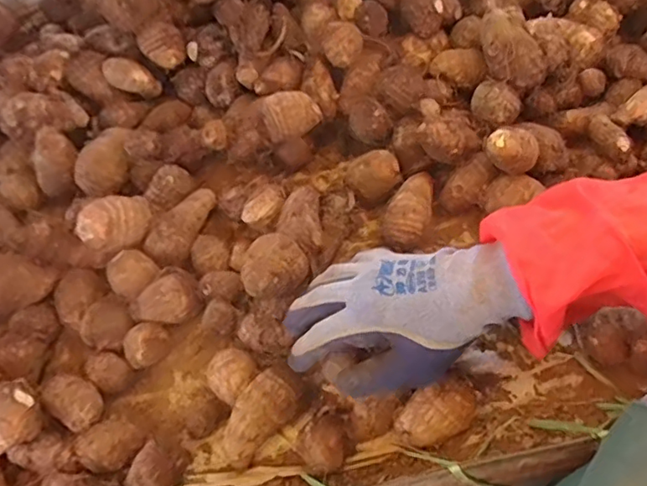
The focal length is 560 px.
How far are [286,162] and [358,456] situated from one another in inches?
11.77

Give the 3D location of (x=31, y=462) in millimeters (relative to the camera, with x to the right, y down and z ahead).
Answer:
(-217, 165, 479)

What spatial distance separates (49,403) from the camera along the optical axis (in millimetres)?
493

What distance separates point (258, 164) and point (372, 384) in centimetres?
29.3

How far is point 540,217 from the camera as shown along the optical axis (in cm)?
36.0

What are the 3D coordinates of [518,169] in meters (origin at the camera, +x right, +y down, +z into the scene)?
(0.172, -0.064, 0.468)

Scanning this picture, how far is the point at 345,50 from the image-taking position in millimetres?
542

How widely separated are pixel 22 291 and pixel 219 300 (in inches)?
6.75

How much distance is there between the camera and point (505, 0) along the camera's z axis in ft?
1.87

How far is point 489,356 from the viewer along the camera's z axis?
17.76 inches

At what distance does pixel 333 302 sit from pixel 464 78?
0.28 meters

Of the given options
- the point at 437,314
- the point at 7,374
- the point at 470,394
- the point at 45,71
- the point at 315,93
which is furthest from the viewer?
the point at 45,71

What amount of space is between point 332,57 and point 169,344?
1.002ft

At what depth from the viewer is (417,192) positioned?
50.3 cm

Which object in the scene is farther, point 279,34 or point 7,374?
point 279,34

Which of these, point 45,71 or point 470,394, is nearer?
point 470,394

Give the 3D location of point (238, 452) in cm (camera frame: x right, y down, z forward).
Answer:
(-5.9, 15.5, 44.3)

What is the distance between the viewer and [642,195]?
340 millimetres

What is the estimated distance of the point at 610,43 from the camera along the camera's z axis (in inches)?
20.22

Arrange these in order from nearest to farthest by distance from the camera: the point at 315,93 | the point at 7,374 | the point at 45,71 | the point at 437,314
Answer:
the point at 437,314
the point at 7,374
the point at 315,93
the point at 45,71

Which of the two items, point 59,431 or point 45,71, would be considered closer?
point 59,431

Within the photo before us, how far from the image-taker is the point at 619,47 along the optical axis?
50.9cm

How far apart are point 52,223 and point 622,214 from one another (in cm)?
48.6
